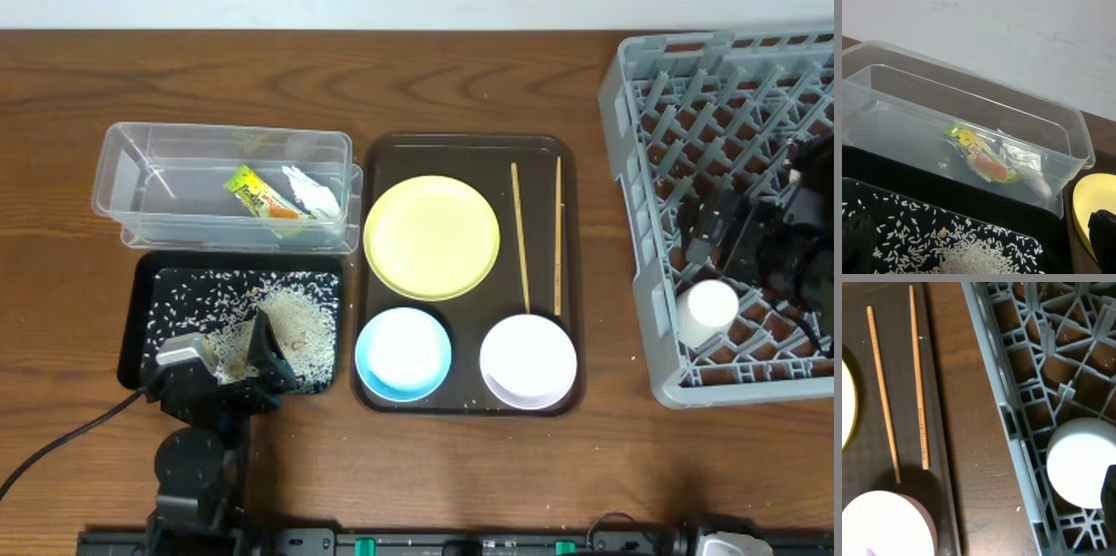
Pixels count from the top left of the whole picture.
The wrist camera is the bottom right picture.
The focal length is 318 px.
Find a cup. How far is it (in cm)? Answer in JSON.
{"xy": [1087, 463], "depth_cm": 23.4}
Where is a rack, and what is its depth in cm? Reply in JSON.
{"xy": [1098, 321], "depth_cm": 29.1}
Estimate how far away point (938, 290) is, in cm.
41.6
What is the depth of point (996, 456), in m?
0.36
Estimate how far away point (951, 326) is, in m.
0.40
